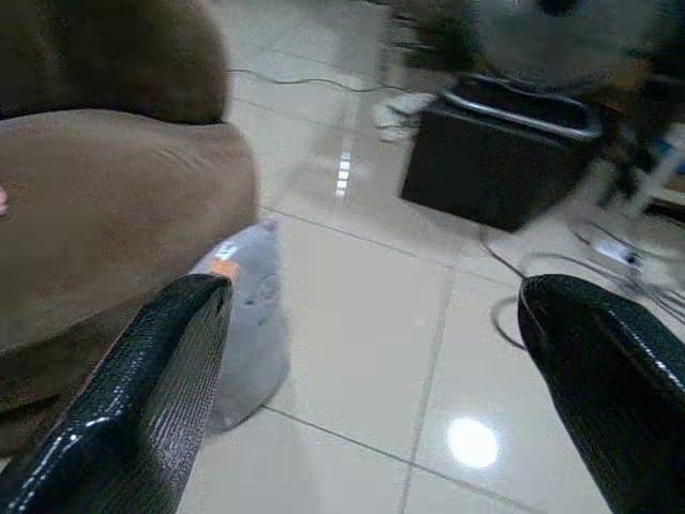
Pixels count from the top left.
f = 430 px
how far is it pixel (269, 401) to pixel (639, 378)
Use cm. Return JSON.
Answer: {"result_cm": 84.5}
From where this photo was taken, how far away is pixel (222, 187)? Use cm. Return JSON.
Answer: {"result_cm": 76.2}
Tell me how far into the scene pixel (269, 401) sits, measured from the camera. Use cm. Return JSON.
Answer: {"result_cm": 84.6}
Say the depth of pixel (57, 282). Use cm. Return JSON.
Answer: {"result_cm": 57.2}
